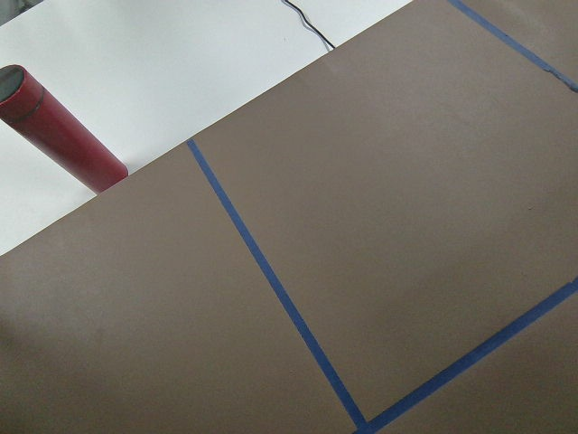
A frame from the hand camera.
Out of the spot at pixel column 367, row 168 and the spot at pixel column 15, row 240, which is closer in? spot at pixel column 367, row 168
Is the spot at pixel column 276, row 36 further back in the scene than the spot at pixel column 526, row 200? yep
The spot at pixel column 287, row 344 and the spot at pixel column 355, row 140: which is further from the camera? spot at pixel column 355, row 140
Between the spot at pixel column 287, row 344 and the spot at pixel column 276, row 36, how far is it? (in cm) 56.5
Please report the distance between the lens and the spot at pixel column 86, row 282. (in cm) 49.2
